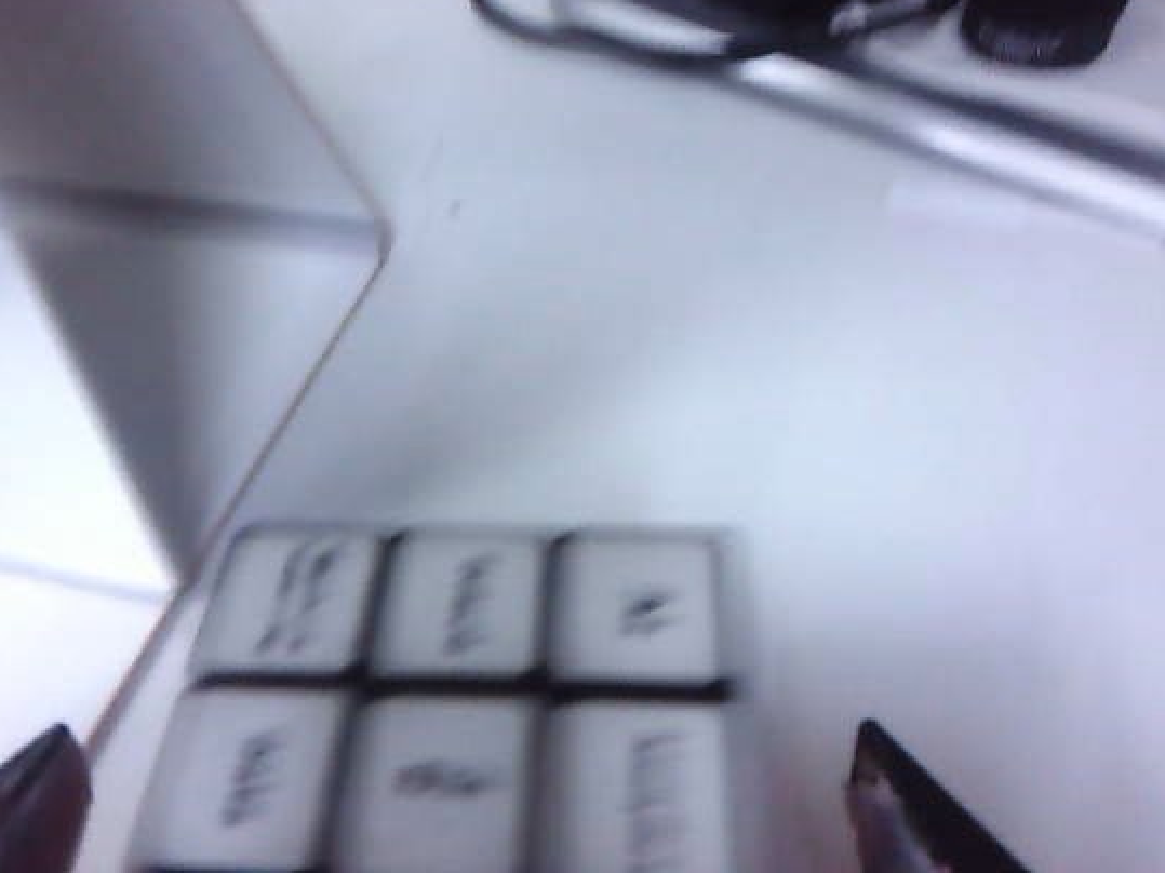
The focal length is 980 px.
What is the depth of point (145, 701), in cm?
16.2
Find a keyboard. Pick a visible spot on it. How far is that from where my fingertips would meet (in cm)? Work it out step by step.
Where the fingertips would meet: pixel (467, 733), depth ≈ 9.6 cm
Keyboard: pixel (433, 699), depth ≈ 9.7 cm
Ahead = object depth − fingertip depth = 9.7 − 9.6 = 0.1 cm
Right of the fingertips ≈ -0.3 cm
Down from the fingertips ≈ -0.3 cm
Distance = √(ahead² + right² + down²) = √(0.1² + (-0.3)² + (-0.3)²) = 0.4 cm
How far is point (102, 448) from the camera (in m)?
0.202
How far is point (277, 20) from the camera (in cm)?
33.0
